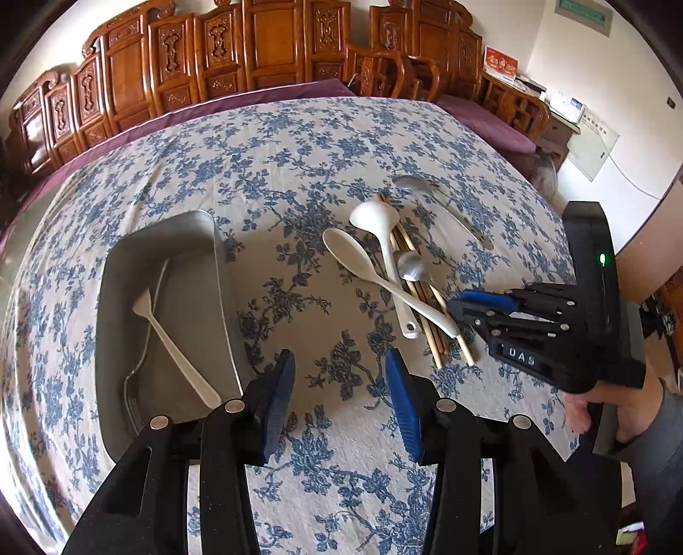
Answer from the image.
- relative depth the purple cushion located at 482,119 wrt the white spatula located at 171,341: 63.1cm
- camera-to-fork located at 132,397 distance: 15.4cm
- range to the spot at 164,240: 21.2cm
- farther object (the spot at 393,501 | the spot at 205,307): The spot at 205,307
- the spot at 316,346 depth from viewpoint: 20.8cm
